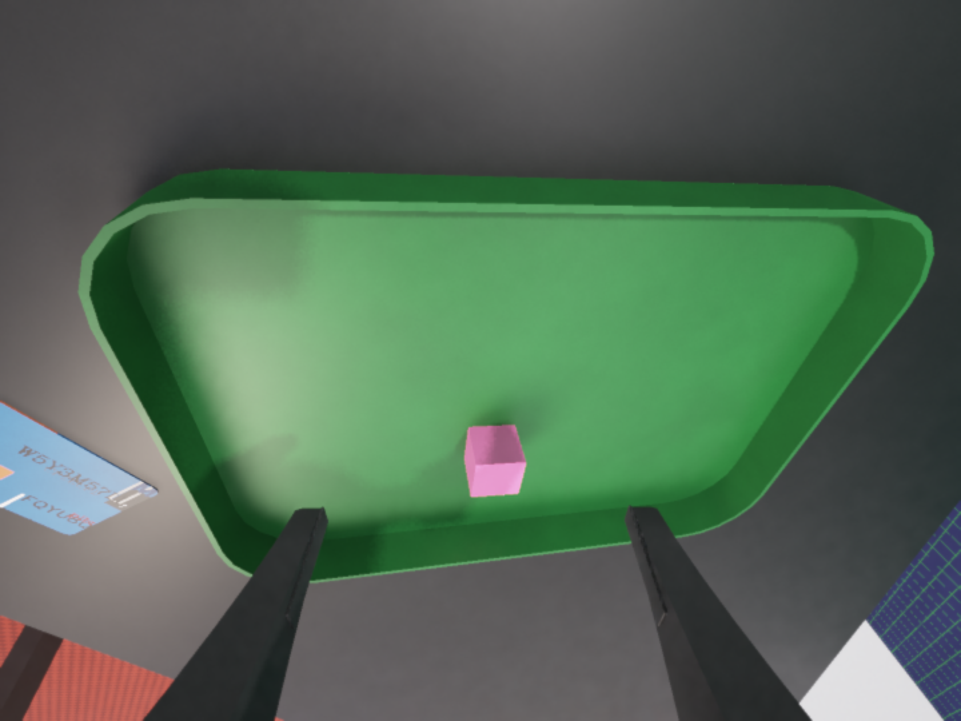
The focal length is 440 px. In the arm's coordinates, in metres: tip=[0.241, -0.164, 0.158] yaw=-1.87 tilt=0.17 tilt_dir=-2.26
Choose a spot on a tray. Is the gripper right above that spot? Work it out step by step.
Tray: pixel (486, 334)
Spot straight below the gripper: (449, 357)
Offset right in the picture ≈ 0.015 m
Offset up in the picture ≈ 0.009 m
Picture right, in the arm's axes = (cos(yaw), sin(yaw)) = (cos(-1.87), sin(-1.87)) = (-0.295, -0.956)
Picture up, in the arm's axes = (-sin(yaw), cos(yaw)) = (0.956, -0.295)
Move = offset right × picture right + offset up × picture up = 0.015 × (-0.295, -0.956) + 0.009 × (0.956, -0.295) = (0.004, -0.017) m
New position = tip + move = (0.241, -0.164) + (0.004, -0.017) = (0.245, -0.181) m
Length of the move = √(0.004² + (-0.017)²) = 0.017 m
Lined up (within 0.02 m)? 0.017 < 0.02, so yes
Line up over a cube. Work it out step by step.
Cube: pixel (494, 461)
Spot straight below the gripper: (449, 357)
Offset right in the picture ≈ 0.015 m
Offset up in the picture ≈ -0.042 m
Picture right, in the arm's axes = (cos(yaw), sin(yaw)) = (cos(-1.87), sin(-1.87)) = (-0.295, -0.956)
Picture up, in the arm's axes = (-sin(yaw), cos(yaw)) = (0.956, -0.295)
Move = offset right × picture right + offset up × picture up = 0.015 × (-0.295, -0.956) + (-0.042) × (0.956, -0.295) = (-0.045, -0.002) m
New position = tip + move = (0.241, -0.164) + (-0.045, -0.002) = (0.196, -0.166) m
Length of the move = √((-0.045)² + (-0.002)²) = 0.045 m
Lined up to begin with (within 0.02 m)? 0.045 ≥ 0.02, so no
